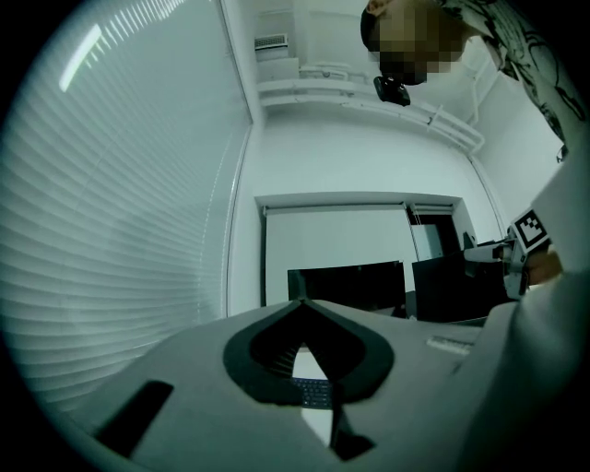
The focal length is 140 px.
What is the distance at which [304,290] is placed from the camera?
2.063ft

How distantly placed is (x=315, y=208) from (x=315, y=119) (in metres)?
1.152

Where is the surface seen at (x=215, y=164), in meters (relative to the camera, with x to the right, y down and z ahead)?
(-0.374, -0.319, 0.543)

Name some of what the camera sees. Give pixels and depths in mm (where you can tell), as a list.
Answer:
- monitor [347,284]: 625 mm
- keyboard [315,392]

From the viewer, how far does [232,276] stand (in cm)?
61.6

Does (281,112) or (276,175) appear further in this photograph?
(281,112)

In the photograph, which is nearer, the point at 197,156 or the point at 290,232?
the point at 197,156

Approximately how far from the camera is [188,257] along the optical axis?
1.287 ft

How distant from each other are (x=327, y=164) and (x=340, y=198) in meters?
0.315

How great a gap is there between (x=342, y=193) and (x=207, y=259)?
3.140 feet

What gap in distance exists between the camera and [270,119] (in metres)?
1.376

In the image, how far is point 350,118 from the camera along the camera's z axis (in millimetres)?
1347

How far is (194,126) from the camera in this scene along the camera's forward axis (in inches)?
14.66

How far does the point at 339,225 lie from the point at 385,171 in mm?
665

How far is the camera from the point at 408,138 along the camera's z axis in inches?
48.60

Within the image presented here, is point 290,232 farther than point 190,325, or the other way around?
point 290,232

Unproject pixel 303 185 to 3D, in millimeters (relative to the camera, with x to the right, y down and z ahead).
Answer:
(49, -367, 1014)

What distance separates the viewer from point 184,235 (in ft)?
1.250
